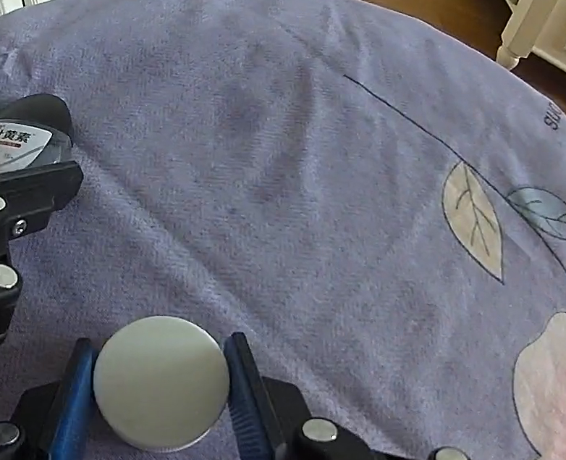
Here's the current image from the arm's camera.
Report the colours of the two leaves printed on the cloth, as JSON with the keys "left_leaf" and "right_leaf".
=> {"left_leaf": "beige", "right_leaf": "blue"}
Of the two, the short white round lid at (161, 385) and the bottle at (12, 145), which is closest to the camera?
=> The short white round lid is closer.
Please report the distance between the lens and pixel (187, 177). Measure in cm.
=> I'd estimate 14.8 centimetres.
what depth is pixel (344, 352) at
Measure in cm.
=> It's 13.5 centimetres away.
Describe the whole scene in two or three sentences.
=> A gripper with dark, blue-tinted fingers holds an object with a round white top above a purple-grey cloth decorated with leaves on a thin stem. At the left edge, part of another black mechanical piece appears next to a dark container with a white label. Brown flooring and a pale furniture leg show at the top right.
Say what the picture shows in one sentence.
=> The picture shows a robotic gripper holding a round white-topped object over a purple-grey cloth with a leaf design.
